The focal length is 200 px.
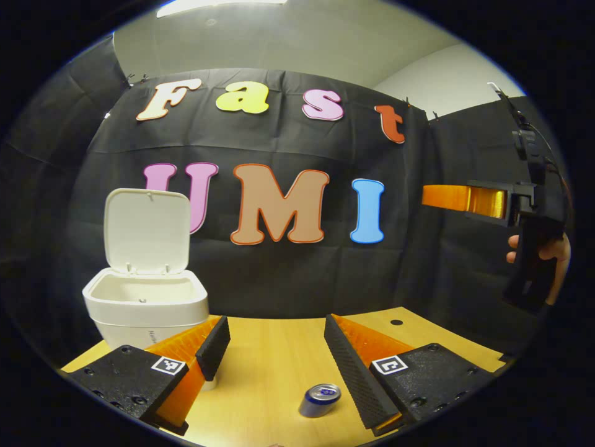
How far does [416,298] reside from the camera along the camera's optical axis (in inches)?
30.43

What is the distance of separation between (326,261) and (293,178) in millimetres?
353

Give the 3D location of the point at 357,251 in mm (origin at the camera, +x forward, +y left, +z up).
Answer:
(711, -230, -120)

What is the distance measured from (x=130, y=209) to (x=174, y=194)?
102 mm

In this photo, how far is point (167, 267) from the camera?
0.342m

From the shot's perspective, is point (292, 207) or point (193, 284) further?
point (292, 207)

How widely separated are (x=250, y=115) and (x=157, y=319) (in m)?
0.791

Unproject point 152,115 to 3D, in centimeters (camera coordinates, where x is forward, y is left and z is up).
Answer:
(55.9, 62.0, 55.0)

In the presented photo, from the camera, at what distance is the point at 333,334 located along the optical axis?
0.385 feet

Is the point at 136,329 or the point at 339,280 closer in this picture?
the point at 136,329

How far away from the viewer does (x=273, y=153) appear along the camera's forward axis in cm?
65.9

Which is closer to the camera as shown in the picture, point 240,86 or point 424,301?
point 240,86

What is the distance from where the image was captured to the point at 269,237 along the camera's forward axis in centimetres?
65.2

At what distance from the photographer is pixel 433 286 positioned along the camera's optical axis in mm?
718

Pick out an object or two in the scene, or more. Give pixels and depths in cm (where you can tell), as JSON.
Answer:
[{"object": "pop can", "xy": [319, 400]}, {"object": "wooden table", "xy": [266, 347], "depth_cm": 45.7}, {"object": "white garbage bin", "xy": [145, 307], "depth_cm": 17.0}]

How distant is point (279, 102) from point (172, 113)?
1.518ft

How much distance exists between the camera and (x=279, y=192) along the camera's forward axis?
0.643 metres

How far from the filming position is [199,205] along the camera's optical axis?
23.61 inches
